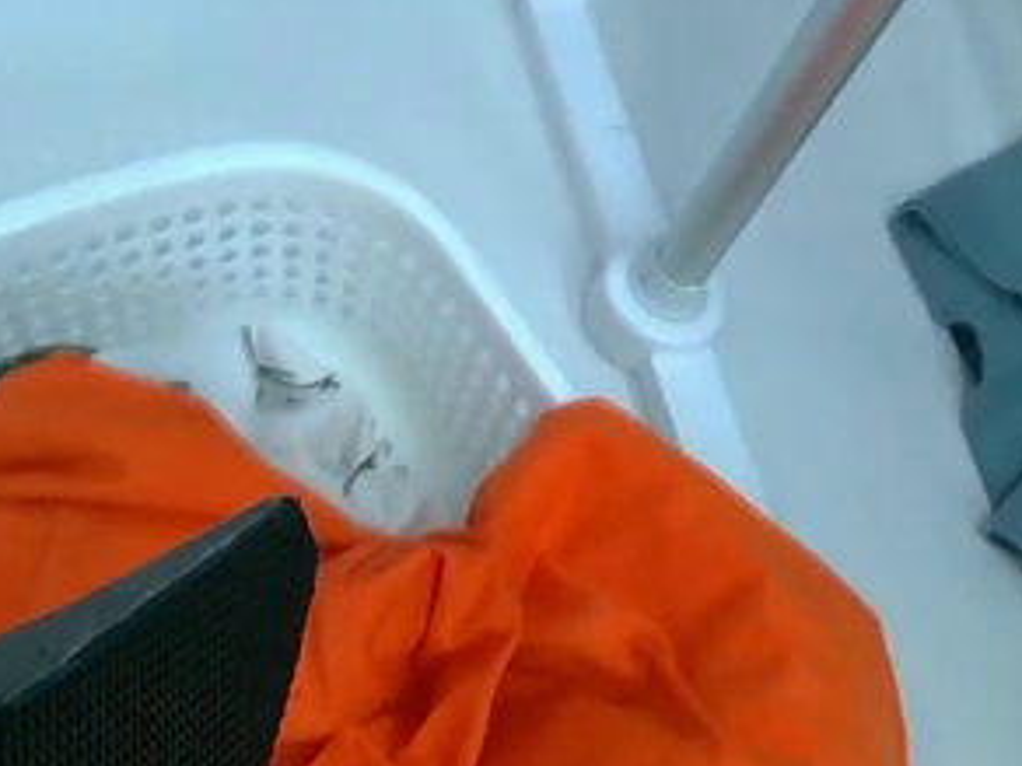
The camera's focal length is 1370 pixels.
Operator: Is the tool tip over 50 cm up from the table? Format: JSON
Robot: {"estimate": false}
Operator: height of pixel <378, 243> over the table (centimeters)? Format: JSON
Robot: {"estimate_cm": 5.9}
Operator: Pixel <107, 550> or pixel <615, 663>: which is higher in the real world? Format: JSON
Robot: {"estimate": "pixel <107, 550>"}
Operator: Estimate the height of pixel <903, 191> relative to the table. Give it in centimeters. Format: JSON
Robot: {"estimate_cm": 0.0}
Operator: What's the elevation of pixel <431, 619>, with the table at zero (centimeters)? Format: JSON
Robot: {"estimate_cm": 10.7}
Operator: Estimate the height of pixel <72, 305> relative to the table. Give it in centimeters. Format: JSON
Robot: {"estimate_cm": 4.3}
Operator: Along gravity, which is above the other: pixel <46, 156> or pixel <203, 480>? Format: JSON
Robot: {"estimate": "pixel <203, 480>"}
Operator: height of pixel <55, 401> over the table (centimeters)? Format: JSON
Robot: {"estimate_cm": 11.5}
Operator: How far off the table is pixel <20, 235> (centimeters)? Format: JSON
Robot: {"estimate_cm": 8.1}
